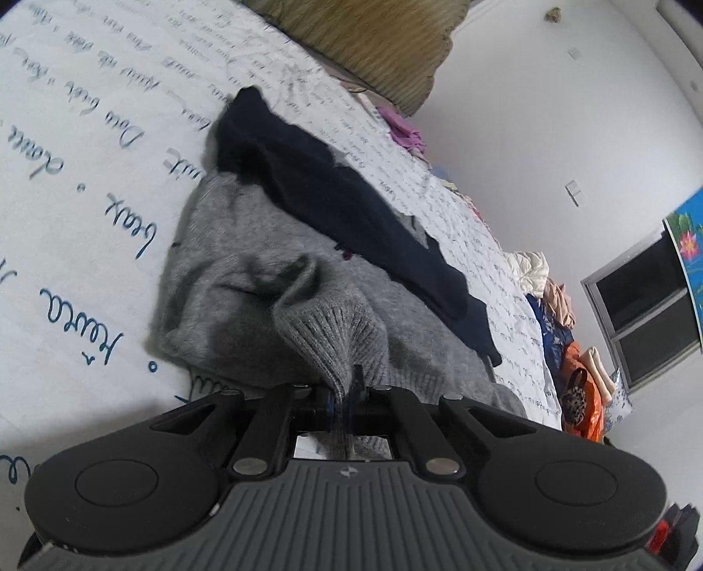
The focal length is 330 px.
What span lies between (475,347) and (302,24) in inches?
44.41

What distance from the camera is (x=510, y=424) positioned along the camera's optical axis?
0.074 meters

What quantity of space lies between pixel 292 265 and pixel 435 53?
1885 mm

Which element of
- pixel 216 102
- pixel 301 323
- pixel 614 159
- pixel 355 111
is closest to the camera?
pixel 301 323

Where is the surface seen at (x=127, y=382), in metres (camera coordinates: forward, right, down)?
(0.104, -0.085, 0.035)

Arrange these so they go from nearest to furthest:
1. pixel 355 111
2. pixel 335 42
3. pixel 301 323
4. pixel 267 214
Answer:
pixel 301 323 < pixel 267 214 < pixel 355 111 < pixel 335 42

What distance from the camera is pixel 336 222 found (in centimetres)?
27.8

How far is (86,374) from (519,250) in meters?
2.378

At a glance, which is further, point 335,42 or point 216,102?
point 335,42

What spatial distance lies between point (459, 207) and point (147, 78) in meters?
0.932

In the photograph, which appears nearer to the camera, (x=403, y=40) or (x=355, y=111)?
(x=355, y=111)

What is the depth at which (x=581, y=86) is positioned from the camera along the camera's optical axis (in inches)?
59.36

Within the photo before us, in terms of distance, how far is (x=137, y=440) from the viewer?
60 millimetres

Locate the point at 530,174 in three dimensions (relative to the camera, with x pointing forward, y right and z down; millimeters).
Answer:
(1889, 1260, -824)

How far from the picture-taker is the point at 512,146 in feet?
6.190

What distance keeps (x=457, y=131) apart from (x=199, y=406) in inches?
95.00

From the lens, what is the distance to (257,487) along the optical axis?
54mm

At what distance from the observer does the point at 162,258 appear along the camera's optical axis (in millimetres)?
143

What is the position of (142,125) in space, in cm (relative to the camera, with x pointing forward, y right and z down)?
(16.5, -13.6, -11.2)

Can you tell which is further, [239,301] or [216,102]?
[216,102]

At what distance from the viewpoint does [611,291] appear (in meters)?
1.829

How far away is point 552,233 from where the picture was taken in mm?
1927

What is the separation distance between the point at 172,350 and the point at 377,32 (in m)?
1.471
